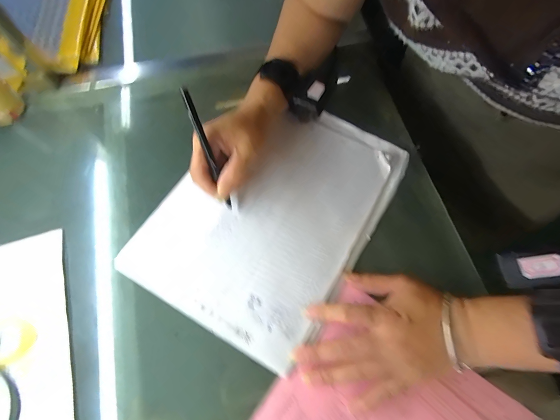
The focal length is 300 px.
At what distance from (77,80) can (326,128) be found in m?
0.381

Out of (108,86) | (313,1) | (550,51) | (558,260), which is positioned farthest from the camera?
(108,86)

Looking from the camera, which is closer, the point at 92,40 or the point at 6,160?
the point at 6,160

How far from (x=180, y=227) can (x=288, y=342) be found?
17.1cm

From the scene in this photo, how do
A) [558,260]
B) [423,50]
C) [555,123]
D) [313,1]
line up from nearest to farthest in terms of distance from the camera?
[558,260], [423,50], [555,123], [313,1]

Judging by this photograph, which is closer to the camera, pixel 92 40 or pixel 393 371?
pixel 393 371

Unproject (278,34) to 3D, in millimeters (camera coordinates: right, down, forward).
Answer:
(-3, -235, 396)

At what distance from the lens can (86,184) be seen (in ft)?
1.755

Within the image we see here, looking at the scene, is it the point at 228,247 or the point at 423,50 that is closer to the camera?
the point at 423,50

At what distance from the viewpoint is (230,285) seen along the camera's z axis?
319 mm

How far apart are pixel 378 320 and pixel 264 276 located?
0.120 m

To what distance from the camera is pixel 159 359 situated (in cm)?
30.7

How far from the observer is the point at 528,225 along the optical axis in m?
0.484

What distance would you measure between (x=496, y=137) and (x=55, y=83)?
64.1 cm

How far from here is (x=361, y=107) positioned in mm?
436

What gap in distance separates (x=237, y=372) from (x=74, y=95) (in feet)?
1.441

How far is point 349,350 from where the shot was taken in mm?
287

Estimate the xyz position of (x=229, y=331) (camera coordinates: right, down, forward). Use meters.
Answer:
(-0.052, 0.123, 0.301)

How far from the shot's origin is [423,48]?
27.1 cm

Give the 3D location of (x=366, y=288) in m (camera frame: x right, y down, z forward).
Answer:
(0.090, 0.083, 0.319)

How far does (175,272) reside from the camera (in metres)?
0.321

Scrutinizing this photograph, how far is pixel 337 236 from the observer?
1.130 feet

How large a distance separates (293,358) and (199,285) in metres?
0.122
